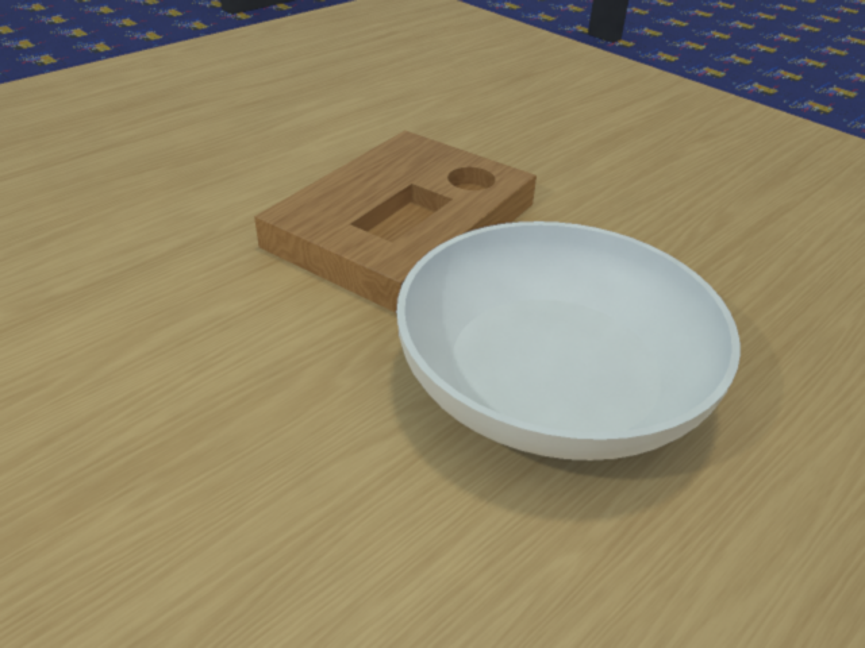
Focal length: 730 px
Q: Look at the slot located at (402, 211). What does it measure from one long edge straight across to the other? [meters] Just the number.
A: 0.026
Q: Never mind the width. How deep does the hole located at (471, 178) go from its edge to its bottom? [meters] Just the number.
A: 0.010
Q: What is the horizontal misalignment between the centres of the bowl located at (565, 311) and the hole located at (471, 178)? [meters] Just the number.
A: 0.132
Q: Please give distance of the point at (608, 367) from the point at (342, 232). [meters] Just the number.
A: 0.135
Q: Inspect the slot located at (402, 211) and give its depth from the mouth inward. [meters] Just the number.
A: 0.011
